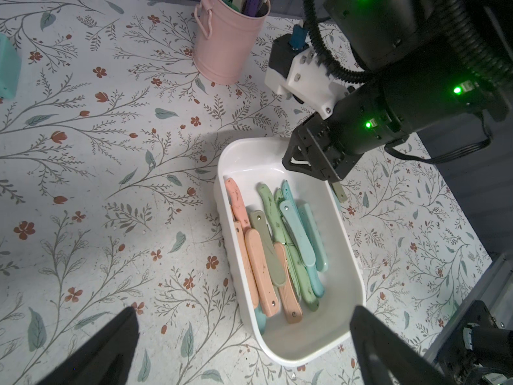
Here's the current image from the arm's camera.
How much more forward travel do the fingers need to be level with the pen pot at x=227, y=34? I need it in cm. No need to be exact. 31
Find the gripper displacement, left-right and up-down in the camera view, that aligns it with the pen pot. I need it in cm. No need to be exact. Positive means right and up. -2, 14
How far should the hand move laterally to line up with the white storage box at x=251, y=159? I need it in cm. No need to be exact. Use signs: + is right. 1
